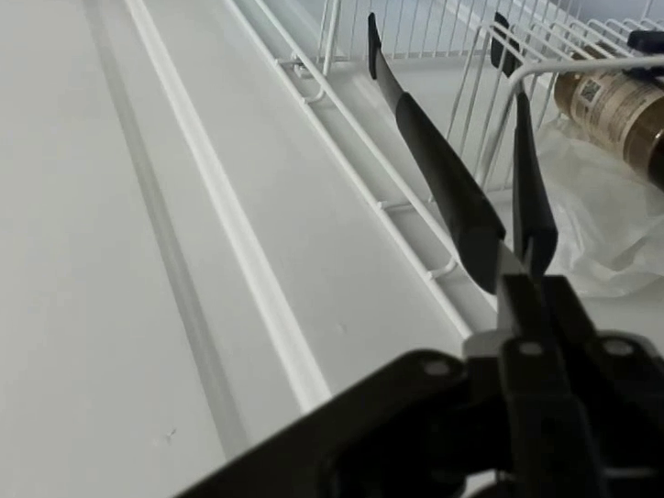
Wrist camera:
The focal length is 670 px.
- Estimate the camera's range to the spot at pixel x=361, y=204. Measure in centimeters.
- 40.1 cm
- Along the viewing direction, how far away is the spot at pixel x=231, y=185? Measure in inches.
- 16.0 in
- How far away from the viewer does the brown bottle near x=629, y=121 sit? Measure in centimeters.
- 32.5 cm
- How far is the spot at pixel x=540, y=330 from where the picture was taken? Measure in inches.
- 5.3 in
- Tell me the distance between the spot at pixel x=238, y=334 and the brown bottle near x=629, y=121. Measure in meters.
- 0.219 m
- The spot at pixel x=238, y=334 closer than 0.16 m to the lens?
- No
